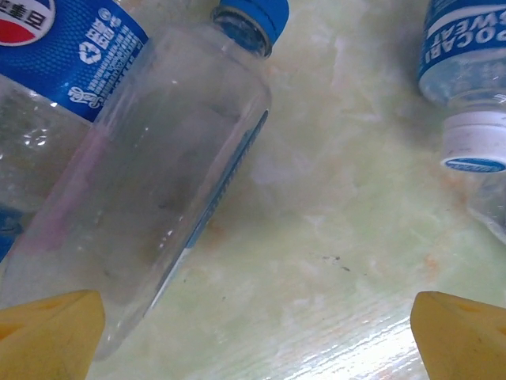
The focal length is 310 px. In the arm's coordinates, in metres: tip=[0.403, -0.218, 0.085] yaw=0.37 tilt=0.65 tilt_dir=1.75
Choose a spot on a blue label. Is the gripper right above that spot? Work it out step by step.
Blue label: pixel (69, 51)
Spot straight below the gripper: (238, 263)
Gap right in the image ≈ -0.064 m
Gap up in the image ≈ 0.076 m
Image right, in the arm's axes = (cos(yaw), sin(yaw)) = (cos(0.37), sin(0.37)) = (0.932, 0.362)
Image up, in the arm's axes = (-sin(yaw), cos(yaw)) = (-0.362, 0.932)
Move = gap right × image right + gap up × image up = -0.064 × (0.932, 0.362) + 0.076 × (-0.362, 0.932) = (-0.087, 0.048) m
Target = tip + move = (0.403, -0.218) + (-0.087, 0.048) = (0.316, -0.170) m
Length of the move = √((-0.087)² + 0.048²) = 0.099 m
Lined up (within 0.02 m)? 0.099 ≥ 0.02, so no
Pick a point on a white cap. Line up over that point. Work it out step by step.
White cap: pixel (475, 134)
Spot straight below the gripper: (238, 263)
Gap right in the image ≈ 0.101 m
Gap up in the image ≈ 0.061 m
Image right, in the arm's axes = (cos(yaw), sin(yaw)) = (cos(0.37), sin(0.37)) = (0.932, 0.362)
Image up, in the arm's axes = (-sin(yaw), cos(yaw)) = (-0.362, 0.932)
Move = gap right × image right + gap up × image up = 0.101 × (0.932, 0.362) + 0.061 × (-0.362, 0.932) = (0.072, 0.093) m
Target = tip + move = (0.403, -0.218) + (0.072, 0.093) = (0.475, -0.125) m
Length of the move = √(0.072² + 0.093²) = 0.118 m
Already lined up (within 0.02 m)? 0.118 ≥ 0.02, so no
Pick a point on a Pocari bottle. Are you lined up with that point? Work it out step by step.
Pocari bottle: pixel (137, 193)
Spot straight below the gripper: (238, 263)
Gap right in the image ≈ -0.039 m
Gap up in the image ≈ 0.029 m
Image right, in the arm's axes = (cos(yaw), sin(yaw)) = (cos(0.37), sin(0.37)) = (0.932, 0.362)
Image up, in the arm's axes = (-sin(yaw), cos(yaw)) = (-0.362, 0.932)
Move = gap right × image right + gap up × image up = -0.039 × (0.932, 0.362) + 0.029 × (-0.362, 0.932) = (-0.047, 0.013) m
Target = tip + move = (0.403, -0.218) + (-0.047, 0.013) = (0.356, -0.205) m
Length of the move = √((-0.047)² + 0.013²) = 0.049 m
Lined up (within 0.02 m)? 0.049 ≥ 0.02, so no
